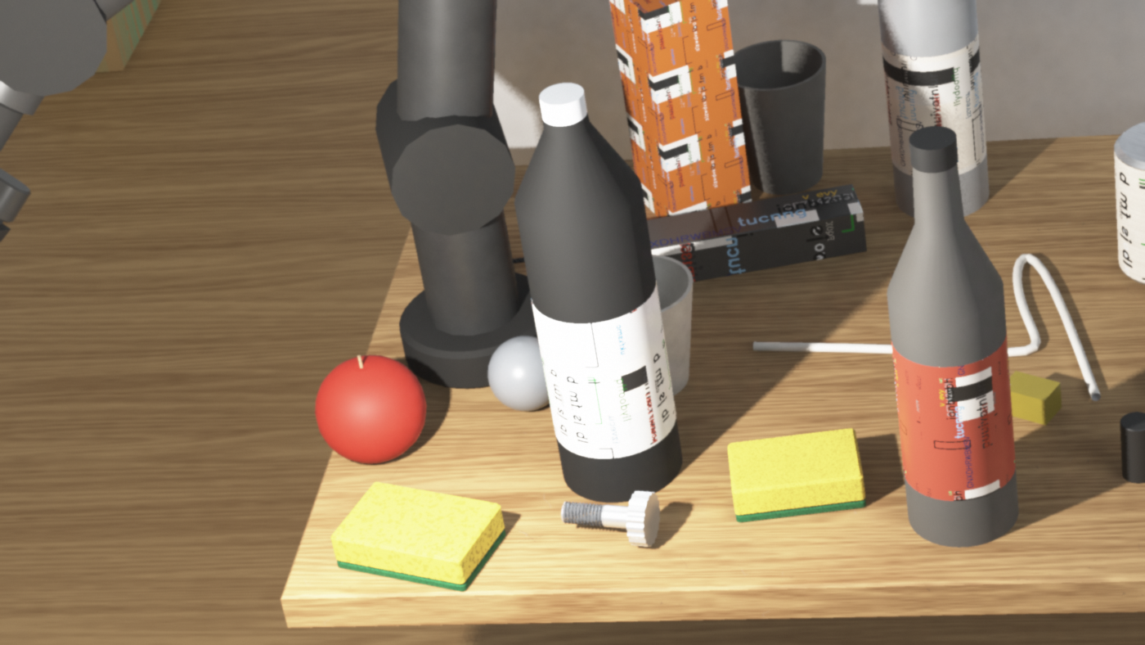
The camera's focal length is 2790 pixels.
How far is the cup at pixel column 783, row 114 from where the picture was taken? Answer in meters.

2.26

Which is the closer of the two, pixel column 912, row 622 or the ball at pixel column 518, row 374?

ball at pixel column 518, row 374

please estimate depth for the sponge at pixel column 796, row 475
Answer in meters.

1.95

